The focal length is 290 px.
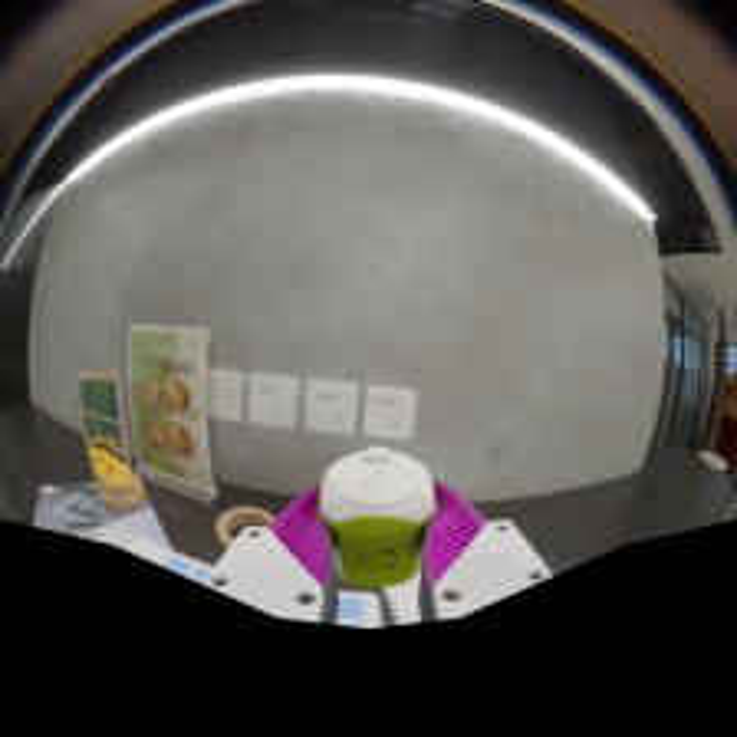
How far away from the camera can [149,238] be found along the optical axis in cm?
42.8

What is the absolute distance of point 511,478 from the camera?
20.98 inches

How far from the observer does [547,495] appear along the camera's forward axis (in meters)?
0.536

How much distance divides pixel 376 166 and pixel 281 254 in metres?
0.252

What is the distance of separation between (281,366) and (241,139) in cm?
51.0

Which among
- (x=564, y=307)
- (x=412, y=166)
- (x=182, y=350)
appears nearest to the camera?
(x=182, y=350)

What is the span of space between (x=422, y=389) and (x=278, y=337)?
10.47 inches

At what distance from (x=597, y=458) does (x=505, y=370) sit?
0.428 m

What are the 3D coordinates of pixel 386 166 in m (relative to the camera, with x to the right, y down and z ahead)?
(0.034, -0.386, 0.451)

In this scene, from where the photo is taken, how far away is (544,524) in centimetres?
42.1

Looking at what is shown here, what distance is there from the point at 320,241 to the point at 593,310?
2.040 ft

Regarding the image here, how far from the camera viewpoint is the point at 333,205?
0.454 m

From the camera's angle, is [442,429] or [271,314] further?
[442,429]

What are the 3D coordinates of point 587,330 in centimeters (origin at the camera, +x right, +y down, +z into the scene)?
(50.1, -8.5, 51.5)

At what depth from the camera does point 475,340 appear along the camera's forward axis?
49.7cm

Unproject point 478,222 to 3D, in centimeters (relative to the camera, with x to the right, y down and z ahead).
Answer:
(21.1, -28.1, 47.5)

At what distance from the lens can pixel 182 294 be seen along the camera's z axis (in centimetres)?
45.0

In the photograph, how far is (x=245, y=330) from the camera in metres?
0.466

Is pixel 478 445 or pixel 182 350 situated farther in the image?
pixel 478 445

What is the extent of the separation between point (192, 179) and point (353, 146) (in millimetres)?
351

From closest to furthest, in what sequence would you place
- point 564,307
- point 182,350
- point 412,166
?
point 182,350
point 412,166
point 564,307

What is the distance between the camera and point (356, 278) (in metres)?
0.471
